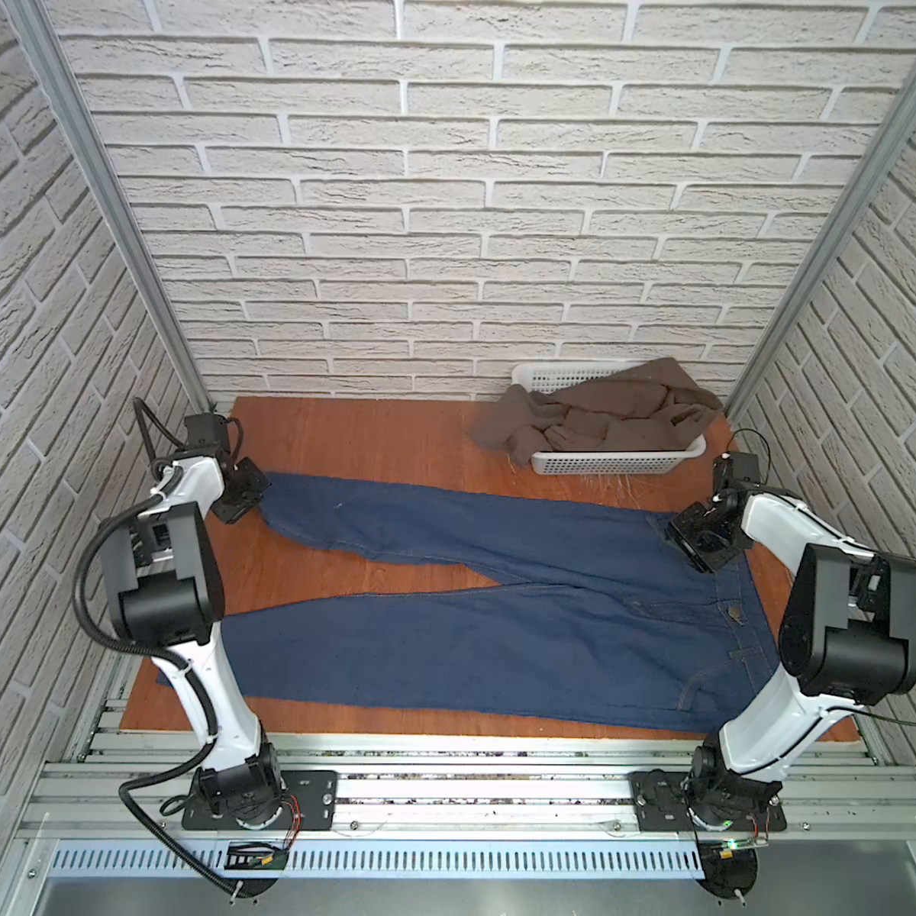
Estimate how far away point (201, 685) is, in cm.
58.1
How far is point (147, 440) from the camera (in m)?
0.817
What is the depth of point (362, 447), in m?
1.168
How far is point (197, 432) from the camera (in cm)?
81.9
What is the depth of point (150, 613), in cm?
53.0
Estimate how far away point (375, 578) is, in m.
0.968
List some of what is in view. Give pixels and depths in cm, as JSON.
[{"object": "brown trousers", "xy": [575, 416], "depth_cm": 117.8}, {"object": "white plastic laundry basket", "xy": [539, 379], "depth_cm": 120.9}]
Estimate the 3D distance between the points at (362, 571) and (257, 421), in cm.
46.3
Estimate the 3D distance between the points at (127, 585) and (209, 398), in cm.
80.3
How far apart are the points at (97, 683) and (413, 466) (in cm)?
65.5
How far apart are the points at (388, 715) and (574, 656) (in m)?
0.304
